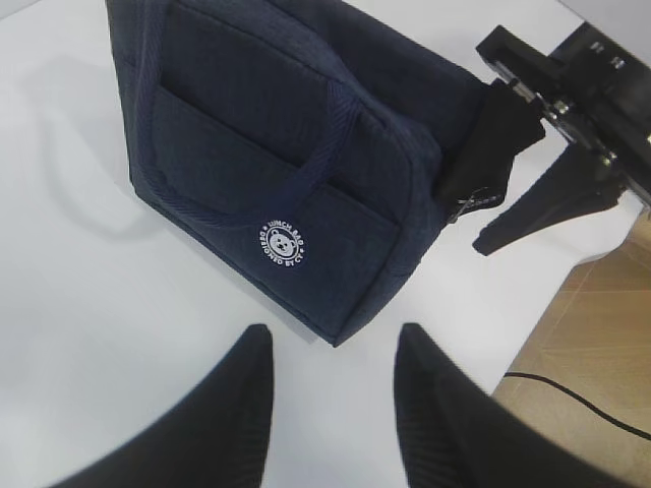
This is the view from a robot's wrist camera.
### depth check: point (303,79) vs point (42,295), which is farther
point (42,295)

### Could you work out the distance between point (80,217) and point (407,168)? Roughly is fine.
approx. 12 in

### Out of point (232,285) and point (136,453), which one is the farther away?
point (232,285)

